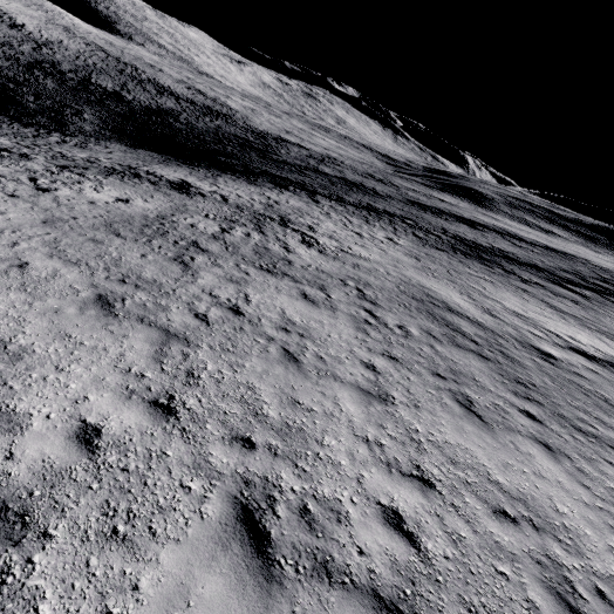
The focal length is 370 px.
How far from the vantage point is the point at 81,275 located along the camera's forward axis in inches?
359

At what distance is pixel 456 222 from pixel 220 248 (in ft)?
129

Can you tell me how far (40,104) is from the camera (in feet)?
176

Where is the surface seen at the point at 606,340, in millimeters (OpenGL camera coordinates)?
(15963, -1772, -18975)

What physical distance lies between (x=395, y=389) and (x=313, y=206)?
2713cm

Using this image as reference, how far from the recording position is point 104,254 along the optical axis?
1073 centimetres

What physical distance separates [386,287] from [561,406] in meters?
7.87

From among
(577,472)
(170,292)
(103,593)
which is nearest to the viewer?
(103,593)

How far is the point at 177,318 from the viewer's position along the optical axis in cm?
848

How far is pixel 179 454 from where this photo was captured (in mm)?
5058

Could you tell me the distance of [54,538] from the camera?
148 inches

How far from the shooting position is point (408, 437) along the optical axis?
6.75 metres

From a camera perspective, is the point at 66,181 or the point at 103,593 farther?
the point at 66,181

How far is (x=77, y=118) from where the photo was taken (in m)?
52.9

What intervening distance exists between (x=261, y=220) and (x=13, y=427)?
1863 cm

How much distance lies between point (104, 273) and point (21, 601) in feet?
24.9

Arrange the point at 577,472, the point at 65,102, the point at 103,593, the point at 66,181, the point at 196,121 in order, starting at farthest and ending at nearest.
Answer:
the point at 196,121
the point at 65,102
the point at 66,181
the point at 577,472
the point at 103,593

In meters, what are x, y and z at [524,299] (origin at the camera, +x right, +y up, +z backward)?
(13.46, 0.47, -22.30)

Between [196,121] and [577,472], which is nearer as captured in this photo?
[577,472]

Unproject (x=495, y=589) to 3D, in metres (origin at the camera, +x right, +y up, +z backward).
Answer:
(2.30, -3.44, -4.44)

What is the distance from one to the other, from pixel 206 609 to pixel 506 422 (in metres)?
7.24

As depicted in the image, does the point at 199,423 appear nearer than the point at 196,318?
Yes

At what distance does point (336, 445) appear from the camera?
603cm
